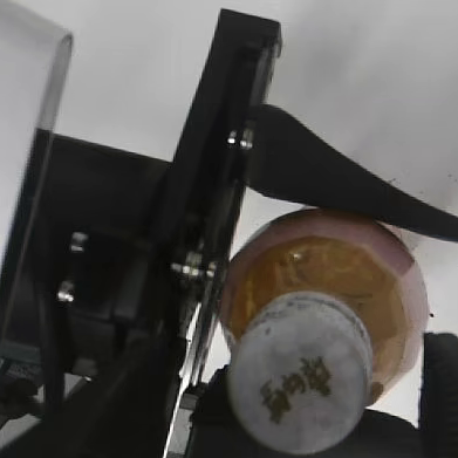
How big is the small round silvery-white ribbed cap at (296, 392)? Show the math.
True size ≈ 3.3 cm
Opposite edges: (286, 452), (313, 292)
Size in pixels = sqrt((313 - 286)^2 + (452 - 292)^2) = 162 px
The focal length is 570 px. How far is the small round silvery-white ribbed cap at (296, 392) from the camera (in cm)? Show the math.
Depth = focal length * true size / size in pixels = 570 * 3.3 / 162 = 11.6 cm
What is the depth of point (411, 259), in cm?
17.1
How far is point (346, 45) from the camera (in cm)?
31.5
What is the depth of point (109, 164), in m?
0.149
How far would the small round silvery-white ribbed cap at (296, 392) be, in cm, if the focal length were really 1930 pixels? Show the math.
Depth = focal length * true size / size in pixels = 1930 * 3.3 / 162 = 39.3 cm
